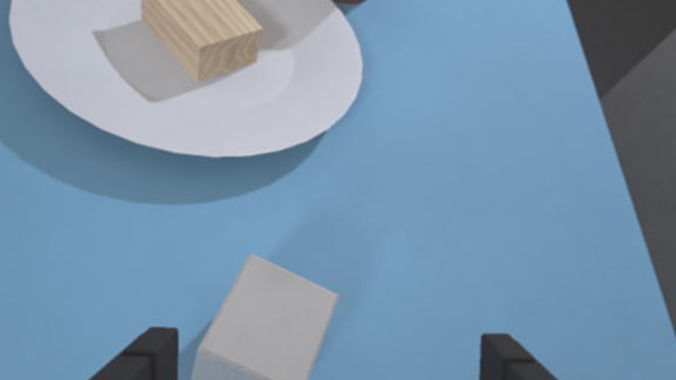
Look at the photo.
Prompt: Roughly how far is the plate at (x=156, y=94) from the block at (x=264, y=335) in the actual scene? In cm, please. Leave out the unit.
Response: 17.4

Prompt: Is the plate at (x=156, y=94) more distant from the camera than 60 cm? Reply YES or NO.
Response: NO

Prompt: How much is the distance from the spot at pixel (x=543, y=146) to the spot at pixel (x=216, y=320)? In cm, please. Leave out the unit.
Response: 30.5

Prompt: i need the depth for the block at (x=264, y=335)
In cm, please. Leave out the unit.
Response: 17.1

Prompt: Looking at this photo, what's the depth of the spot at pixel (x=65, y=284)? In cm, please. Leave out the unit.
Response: 20.5

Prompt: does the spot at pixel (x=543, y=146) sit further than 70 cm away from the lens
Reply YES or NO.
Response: NO

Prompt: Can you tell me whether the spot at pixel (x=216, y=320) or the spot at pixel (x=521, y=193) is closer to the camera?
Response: spot at pixel (x=216, y=320)

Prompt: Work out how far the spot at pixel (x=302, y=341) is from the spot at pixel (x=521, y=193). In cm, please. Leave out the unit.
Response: 22.2

